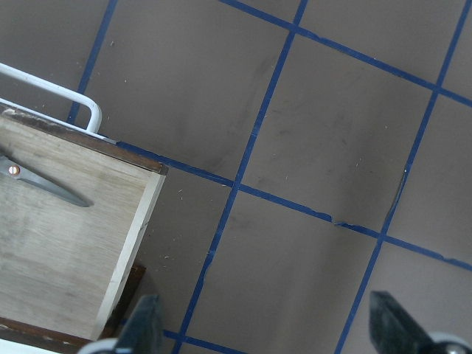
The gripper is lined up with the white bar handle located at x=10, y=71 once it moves 226 mm to the left and 140 mm up.
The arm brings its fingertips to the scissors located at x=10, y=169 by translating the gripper 242 mm to the left, 47 mm up and 187 mm forward.
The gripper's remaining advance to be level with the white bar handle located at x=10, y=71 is 171 mm.
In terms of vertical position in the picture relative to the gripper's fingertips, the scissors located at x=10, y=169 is further up.
